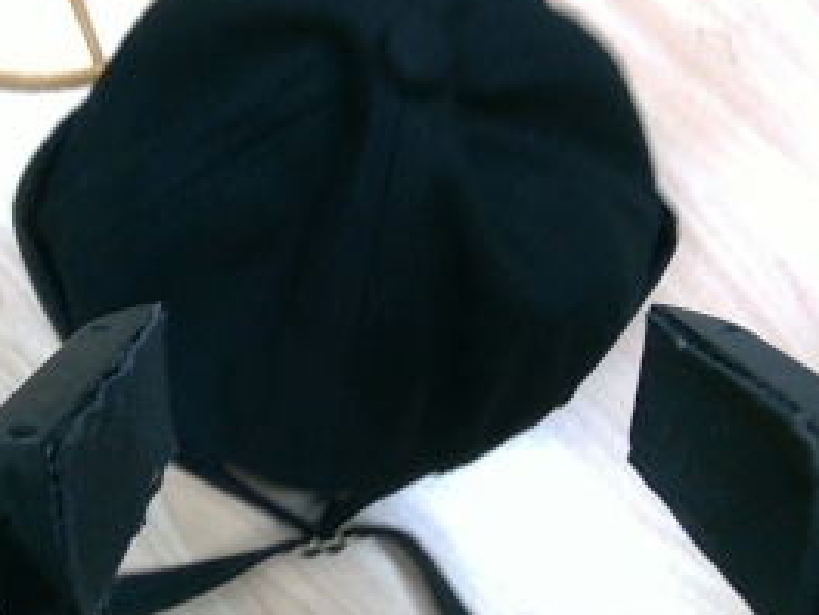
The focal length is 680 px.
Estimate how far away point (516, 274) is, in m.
0.157
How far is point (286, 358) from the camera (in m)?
0.166
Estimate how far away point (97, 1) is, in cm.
25.5
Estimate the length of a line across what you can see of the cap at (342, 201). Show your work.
True size ≈ 15.5 cm
Endpoints: (149, 8), (551, 410)
Size in the image = sqrt((551 - 149)^2 + (410 - 8)^2) = 569 px
